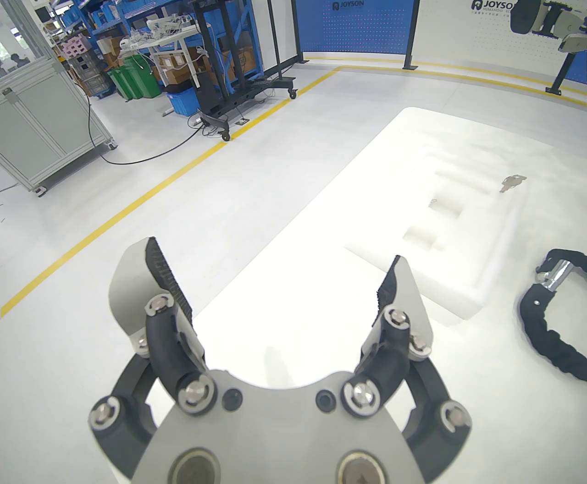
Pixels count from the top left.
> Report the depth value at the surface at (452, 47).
2.09 m
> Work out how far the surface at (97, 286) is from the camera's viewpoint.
1.18 m
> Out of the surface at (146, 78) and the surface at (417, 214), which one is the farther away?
the surface at (146, 78)
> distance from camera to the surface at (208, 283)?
1.08 m
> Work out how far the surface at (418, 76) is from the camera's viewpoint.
2.29 m
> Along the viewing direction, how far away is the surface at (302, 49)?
3.05 m
